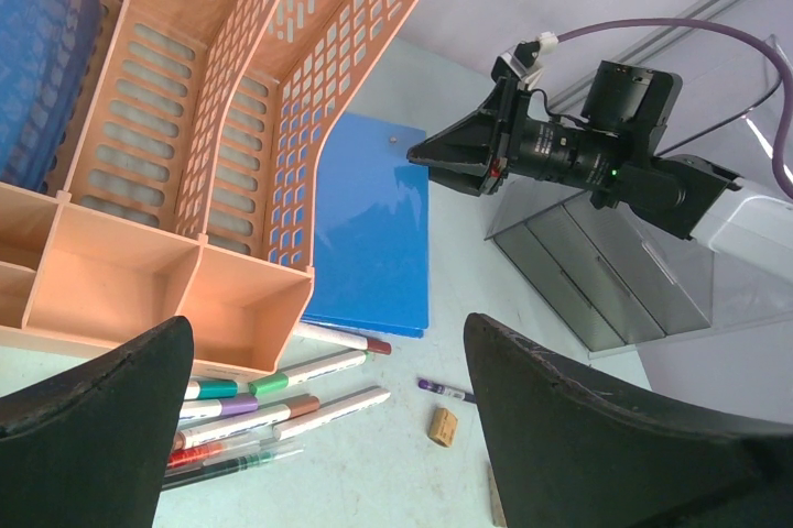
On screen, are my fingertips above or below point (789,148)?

In the photo, the fingertips are below point (789,148).

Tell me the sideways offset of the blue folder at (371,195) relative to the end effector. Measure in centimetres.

It's 4.2 centimetres to the right.

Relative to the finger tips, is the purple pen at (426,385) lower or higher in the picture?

In the picture, the purple pen at (426,385) appears lower than the finger tips.

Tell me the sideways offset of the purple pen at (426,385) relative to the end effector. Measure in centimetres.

It's 10.0 centimetres to the right.

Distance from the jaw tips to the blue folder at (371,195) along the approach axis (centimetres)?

Still 26.4 centimetres.

